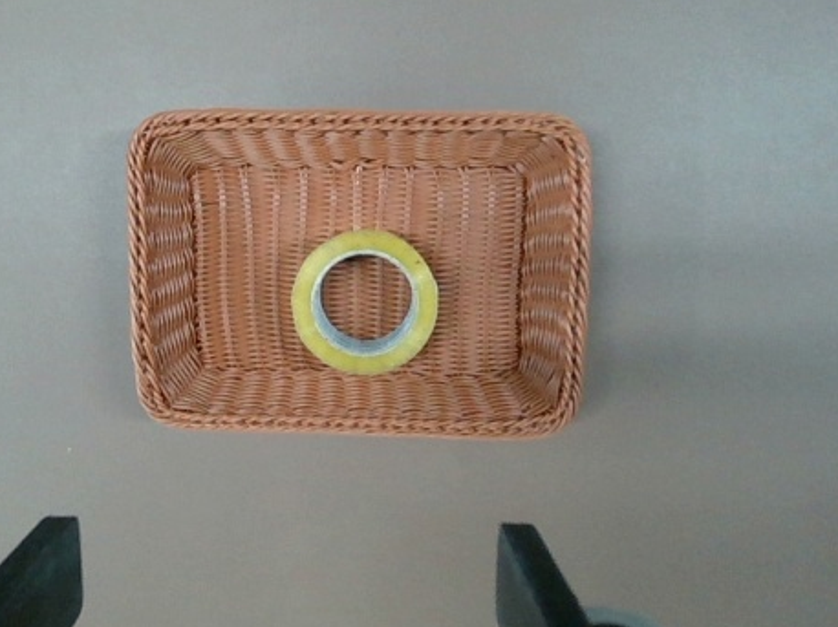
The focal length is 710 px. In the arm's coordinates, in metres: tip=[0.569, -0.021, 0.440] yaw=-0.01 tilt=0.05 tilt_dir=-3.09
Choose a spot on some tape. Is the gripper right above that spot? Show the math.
Tape: at (352, 355)
Where the gripper would land: (350, 320)
Offset right in the image: about 0.003 m
Offset up in the image: about -0.022 m
Image right, in the arm's axes = (cos(yaw), sin(yaw)) = (cos(-0.01), sin(-0.01)) = (1.000, -0.010)
Image up, in the arm's axes = (-sin(yaw), cos(yaw)) = (0.010, 1.000)
Move = offset right * image right + offset up * image up = 0.003 * (1.000, -0.010) + (-0.022) * (0.010, 1.000) = (0.003, -0.022) m
Target = tip + move = (0.569, -0.021) + (0.003, -0.022) = (0.572, -0.043) m
Length of the move = sqrt(0.003^2 + (-0.022)^2) = 0.022 m
Lined up (within 0.02 m)? 0.022 >= 0.02, so no
